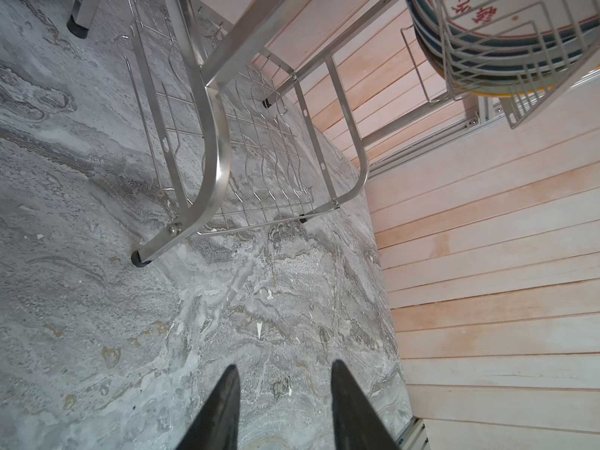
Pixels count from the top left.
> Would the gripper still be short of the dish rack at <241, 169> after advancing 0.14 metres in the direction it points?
yes
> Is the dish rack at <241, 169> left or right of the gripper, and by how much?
left by 6.9 centimetres
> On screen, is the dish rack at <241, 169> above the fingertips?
yes
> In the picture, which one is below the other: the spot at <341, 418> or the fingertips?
the spot at <341, 418>
